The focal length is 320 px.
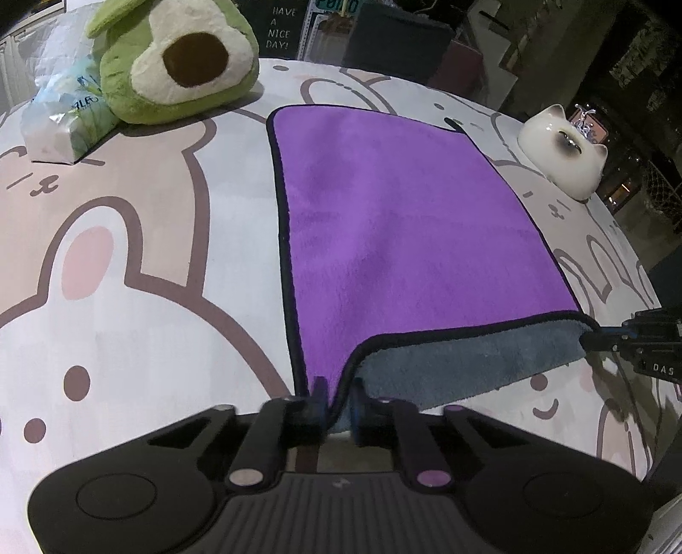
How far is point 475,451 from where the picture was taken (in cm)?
6.9

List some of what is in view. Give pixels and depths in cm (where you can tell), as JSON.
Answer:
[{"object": "plastic-wrapped pack", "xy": [64, 119]}, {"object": "bunny-print table cover", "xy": [127, 298], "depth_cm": 16.3}, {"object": "white cat-shaped ceramic", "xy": [562, 149], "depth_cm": 37.7}, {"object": "green avocado plush", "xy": [174, 59]}, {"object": "purple towel", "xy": [396, 222], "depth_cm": 24.0}, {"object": "grey underside", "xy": [469, 362], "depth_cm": 18.7}]

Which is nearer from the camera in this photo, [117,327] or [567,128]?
[117,327]

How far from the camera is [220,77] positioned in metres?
0.233

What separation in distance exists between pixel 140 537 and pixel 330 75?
1.720ft

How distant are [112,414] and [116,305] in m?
0.066

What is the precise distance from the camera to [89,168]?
7.84 inches

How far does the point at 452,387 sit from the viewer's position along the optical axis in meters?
0.181

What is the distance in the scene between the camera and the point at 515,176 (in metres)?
0.375

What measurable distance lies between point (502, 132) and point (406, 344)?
523 mm

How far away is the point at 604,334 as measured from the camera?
20.8 cm

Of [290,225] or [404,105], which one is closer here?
[290,225]

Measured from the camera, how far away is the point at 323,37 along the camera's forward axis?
132.3cm

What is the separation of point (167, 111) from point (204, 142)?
5.5cm

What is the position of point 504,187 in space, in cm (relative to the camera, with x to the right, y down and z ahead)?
(20.3, -15.2, 33.3)

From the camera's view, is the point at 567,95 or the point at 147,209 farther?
the point at 567,95

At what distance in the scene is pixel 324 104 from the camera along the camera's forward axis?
0.326 metres

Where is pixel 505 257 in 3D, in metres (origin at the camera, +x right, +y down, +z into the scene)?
(0.153, -0.050, 0.264)
